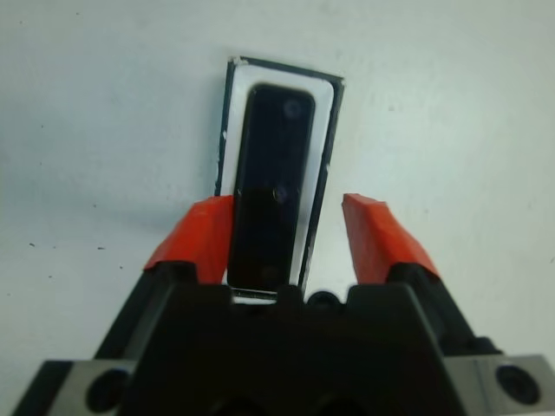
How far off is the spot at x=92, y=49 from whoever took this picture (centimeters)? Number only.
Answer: 12.2
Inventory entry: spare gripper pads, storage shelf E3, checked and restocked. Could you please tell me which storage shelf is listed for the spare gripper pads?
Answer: The spare gripper pads are listed on storage shelf E3.
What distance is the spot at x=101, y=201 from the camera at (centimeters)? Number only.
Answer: 13.9
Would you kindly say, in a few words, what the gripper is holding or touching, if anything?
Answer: Possibly touching the dark rectangular object
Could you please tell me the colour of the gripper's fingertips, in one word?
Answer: Orange
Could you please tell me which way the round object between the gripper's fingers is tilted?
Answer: The object between the fingers is rectangular rather than round, and its top leans slightly to the right.
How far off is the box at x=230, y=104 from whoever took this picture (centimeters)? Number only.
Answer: 11.2
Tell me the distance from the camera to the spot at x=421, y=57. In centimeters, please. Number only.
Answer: 13.1
